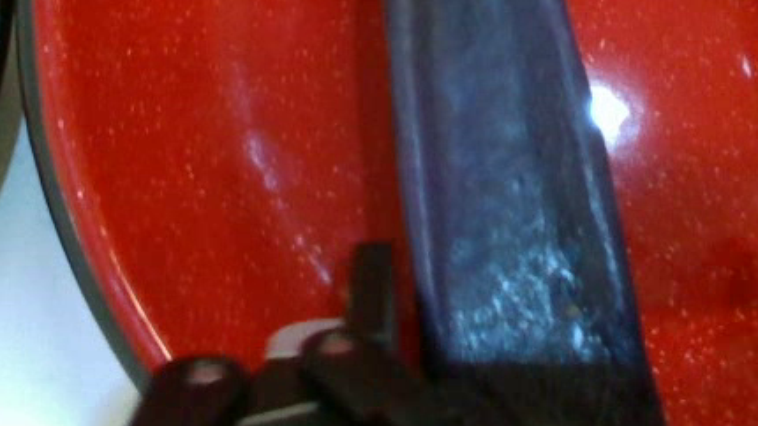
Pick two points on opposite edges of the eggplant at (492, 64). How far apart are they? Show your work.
Physical span ≈ 3.5 cm
Edges: (393, 83), (577, 49)
Span in pixels = sqrt((577 - 393)^2 + (83 - 49)^2) = 187 px
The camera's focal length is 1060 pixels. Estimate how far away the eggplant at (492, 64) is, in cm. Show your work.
Depth = focal length * physical span / span in pixels = 1060 * 3.5 / 187 = 19.8 cm
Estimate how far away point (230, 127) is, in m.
0.22
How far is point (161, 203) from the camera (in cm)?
20.1
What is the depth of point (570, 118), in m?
0.20
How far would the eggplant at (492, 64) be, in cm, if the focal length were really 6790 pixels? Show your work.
Depth = focal length * physical span / span in pixels = 6790 * 3.5 / 187 = 127.1 cm
